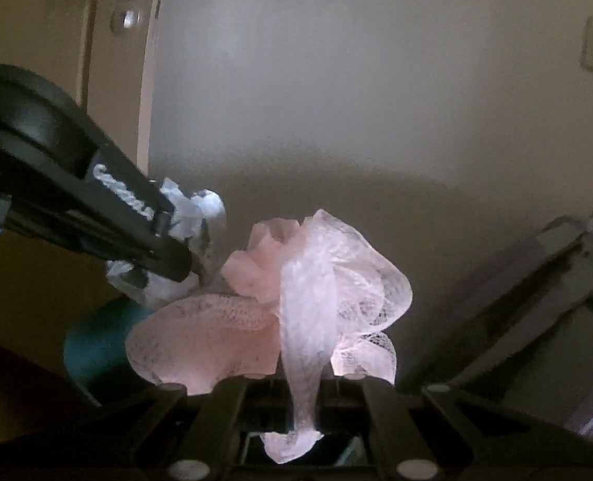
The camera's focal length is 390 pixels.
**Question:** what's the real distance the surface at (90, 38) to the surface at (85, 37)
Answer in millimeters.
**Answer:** About 13 mm apart.

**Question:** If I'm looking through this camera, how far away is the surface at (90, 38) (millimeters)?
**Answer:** I'd estimate 537 mm.

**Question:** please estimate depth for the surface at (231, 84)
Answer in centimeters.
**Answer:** 59.4 cm from the camera.

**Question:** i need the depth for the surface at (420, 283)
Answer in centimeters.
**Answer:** The camera is 58.1 cm from the surface at (420, 283).

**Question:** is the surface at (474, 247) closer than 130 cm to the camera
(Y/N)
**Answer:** Y.

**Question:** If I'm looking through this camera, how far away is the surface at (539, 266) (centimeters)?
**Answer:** That's 35.7 cm.

